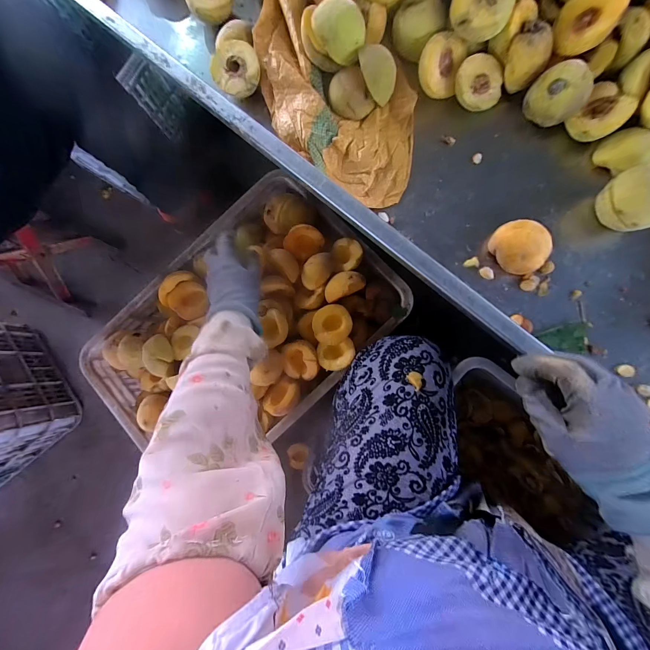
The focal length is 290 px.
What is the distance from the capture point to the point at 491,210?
0.38m

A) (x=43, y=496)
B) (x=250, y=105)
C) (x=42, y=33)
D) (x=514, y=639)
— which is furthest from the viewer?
(x=43, y=496)

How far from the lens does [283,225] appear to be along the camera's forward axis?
1.692 feet

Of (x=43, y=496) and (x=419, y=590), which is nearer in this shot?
(x=419, y=590)

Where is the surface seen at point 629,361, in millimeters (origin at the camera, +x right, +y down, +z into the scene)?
(353, 42, 341)

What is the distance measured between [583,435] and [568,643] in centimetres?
14.1

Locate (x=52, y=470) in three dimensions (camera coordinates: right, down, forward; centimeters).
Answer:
(-77.5, 41.3, 83.6)

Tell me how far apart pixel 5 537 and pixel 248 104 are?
4.310 feet

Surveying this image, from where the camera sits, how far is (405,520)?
13.04 inches

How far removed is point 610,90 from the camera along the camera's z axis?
35.2cm

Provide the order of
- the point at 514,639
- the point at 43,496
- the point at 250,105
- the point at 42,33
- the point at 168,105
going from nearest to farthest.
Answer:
the point at 514,639 → the point at 250,105 → the point at 42,33 → the point at 168,105 → the point at 43,496

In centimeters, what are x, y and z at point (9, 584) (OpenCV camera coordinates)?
(-93.0, 76.3, 86.6)

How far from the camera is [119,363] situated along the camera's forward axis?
51.9 centimetres

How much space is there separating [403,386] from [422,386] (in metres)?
0.02

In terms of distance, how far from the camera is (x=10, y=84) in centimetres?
46.9

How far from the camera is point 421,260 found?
1.045 ft

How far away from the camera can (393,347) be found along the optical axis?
420 millimetres

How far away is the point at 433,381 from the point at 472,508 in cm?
18.9

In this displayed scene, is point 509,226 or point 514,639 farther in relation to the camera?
point 509,226

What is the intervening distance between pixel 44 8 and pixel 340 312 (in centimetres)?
67.4

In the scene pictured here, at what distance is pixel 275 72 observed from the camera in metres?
0.39

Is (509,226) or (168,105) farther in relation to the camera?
(168,105)

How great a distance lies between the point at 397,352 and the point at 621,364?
253 millimetres
